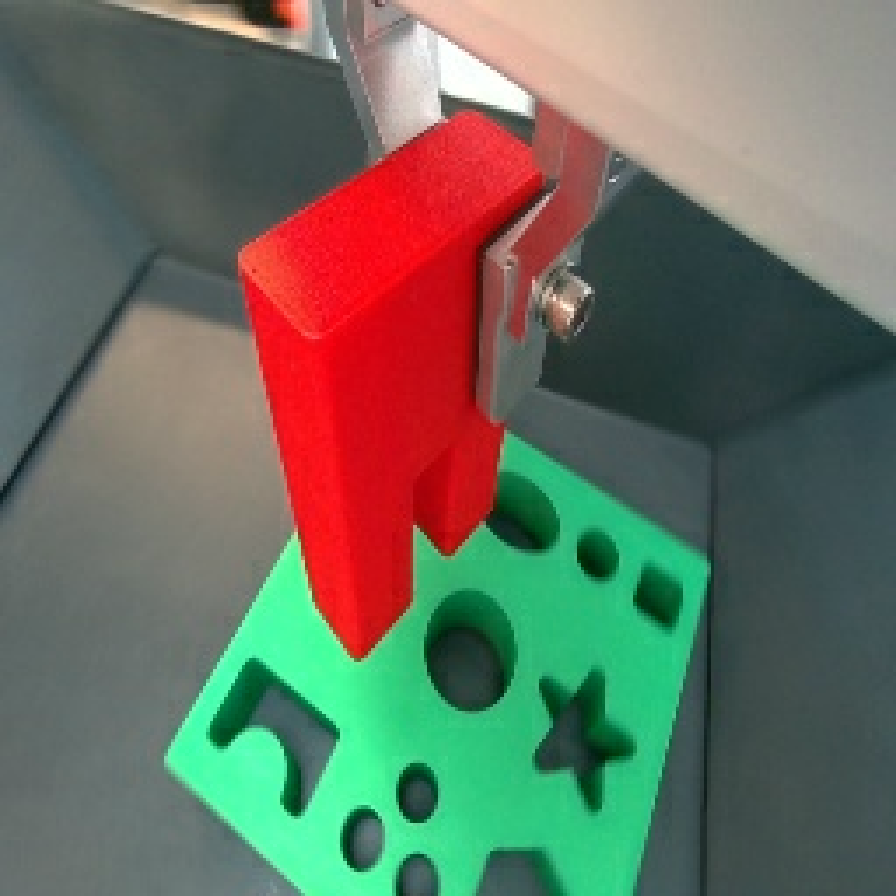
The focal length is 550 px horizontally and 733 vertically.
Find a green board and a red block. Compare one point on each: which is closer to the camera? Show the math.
Green board: at (579, 614), depth ≈ 32.0 cm
Red block: at (365, 302), depth ≈ 10.3 cm
Comparison: 10.3 < 32.0
Closer to the camera: red block
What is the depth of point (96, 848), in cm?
30.5
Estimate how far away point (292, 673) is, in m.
0.299
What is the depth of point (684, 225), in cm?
35.1
